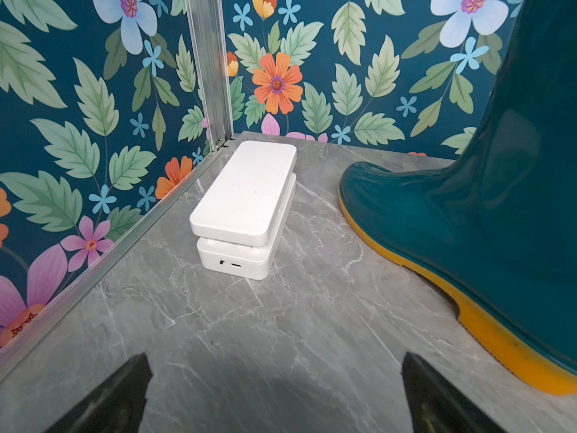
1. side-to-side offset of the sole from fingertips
Right: 0.16 metres
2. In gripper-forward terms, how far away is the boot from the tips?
0.07 metres
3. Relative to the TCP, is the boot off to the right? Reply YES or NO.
YES
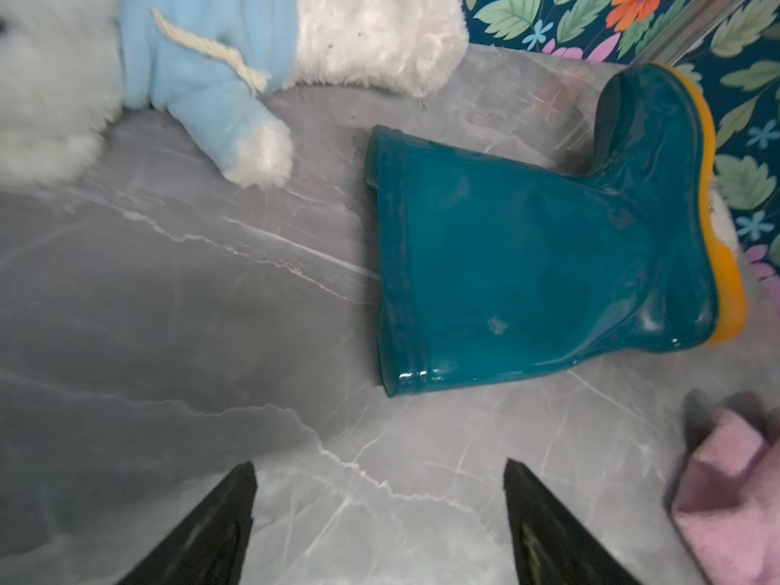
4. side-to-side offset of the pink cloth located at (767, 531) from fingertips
Right: 0.25 metres
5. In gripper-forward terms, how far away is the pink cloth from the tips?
0.06 metres
